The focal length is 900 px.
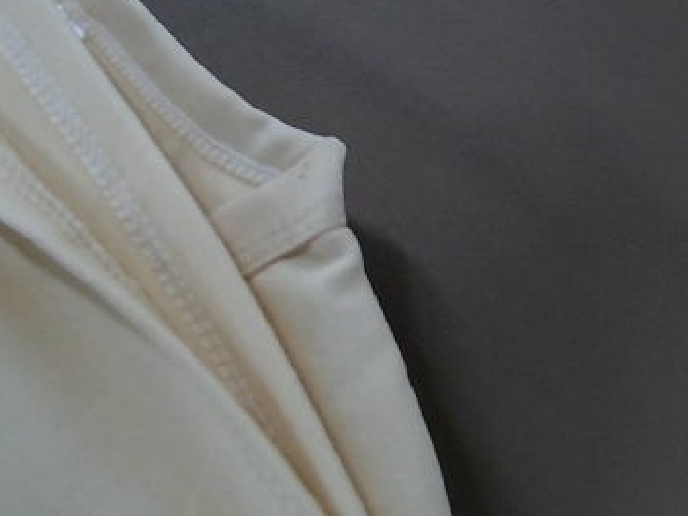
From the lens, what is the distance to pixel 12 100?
0.22 metres

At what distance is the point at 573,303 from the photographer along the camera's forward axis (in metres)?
0.22

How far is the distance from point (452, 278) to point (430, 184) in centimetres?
2.4

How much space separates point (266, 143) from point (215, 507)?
0.09m

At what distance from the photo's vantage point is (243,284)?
8.26 inches

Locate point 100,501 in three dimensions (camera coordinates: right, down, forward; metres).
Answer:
(-0.057, 0.058, 0.215)

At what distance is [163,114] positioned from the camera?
228 millimetres

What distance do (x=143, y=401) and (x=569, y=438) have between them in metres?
0.10

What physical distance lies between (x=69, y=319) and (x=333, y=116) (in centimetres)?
8.2

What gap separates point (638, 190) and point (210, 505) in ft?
0.41

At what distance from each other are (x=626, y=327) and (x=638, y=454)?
3.1cm

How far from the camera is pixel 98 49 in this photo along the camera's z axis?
23.3 centimetres

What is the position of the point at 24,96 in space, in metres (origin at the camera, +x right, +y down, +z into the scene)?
(-0.078, -0.039, 0.223)

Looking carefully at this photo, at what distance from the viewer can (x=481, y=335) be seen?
0.22m

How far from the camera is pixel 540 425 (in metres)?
0.22

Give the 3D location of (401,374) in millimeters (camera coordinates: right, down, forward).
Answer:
(13, 26, 205)

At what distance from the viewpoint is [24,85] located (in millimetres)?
223

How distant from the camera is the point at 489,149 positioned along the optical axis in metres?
0.22
